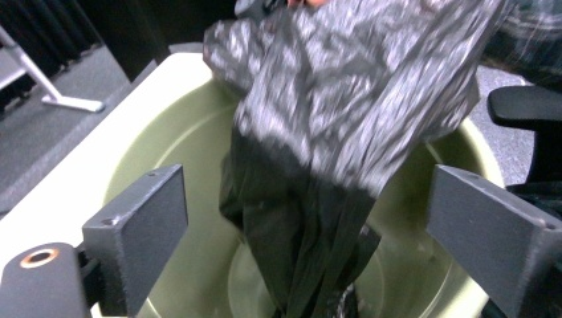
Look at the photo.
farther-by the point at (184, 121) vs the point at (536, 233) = 165 mm
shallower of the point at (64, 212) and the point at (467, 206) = the point at (467, 206)
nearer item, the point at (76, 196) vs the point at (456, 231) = the point at (456, 231)
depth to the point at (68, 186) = 445 mm
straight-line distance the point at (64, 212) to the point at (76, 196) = 27 mm
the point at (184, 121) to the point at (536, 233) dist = 215 mm
